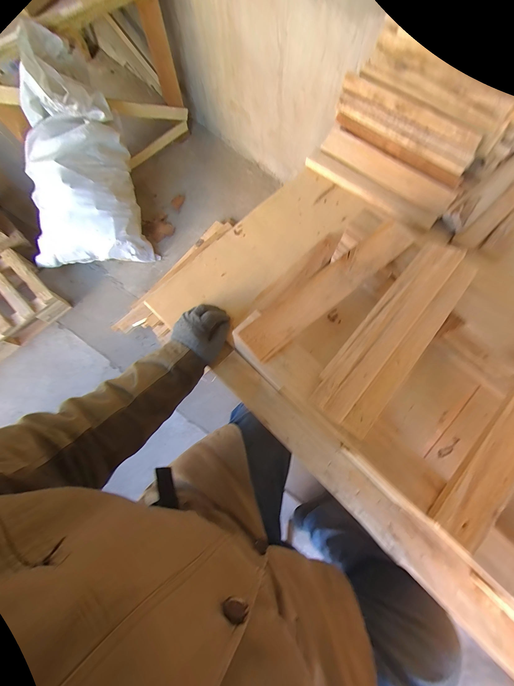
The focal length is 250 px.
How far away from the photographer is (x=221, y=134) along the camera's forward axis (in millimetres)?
1521

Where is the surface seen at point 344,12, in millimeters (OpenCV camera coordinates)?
(255, -966, 727)

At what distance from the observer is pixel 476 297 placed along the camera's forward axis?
0.511 m

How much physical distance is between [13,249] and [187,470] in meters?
1.382

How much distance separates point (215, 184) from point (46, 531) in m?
1.674

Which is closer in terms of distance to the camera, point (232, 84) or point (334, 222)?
point (334, 222)

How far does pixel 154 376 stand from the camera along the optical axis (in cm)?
41.9

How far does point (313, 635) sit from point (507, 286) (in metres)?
0.748

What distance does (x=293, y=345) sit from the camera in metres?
0.509

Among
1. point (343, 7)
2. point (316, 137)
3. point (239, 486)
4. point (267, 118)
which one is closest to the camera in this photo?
point (239, 486)

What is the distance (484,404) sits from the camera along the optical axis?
0.485m

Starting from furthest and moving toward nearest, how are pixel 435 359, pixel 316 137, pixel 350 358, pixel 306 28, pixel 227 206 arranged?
pixel 227 206 → pixel 316 137 → pixel 306 28 → pixel 435 359 → pixel 350 358

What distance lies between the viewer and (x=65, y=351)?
1152 millimetres

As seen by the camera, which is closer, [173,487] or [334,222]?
[173,487]

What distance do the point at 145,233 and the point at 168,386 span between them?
1.253 meters

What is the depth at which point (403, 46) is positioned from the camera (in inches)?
22.67

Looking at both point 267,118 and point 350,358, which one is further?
point 267,118

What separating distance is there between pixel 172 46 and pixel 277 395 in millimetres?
1834

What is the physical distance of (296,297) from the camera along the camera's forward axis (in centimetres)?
40.5

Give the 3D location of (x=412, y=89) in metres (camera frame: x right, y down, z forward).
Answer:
(0.368, -0.600, 0.588)

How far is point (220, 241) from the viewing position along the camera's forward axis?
0.581 m

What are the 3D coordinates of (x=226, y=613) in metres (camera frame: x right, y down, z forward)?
(-0.025, 0.219, 0.201)

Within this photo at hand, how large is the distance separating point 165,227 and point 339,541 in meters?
1.574
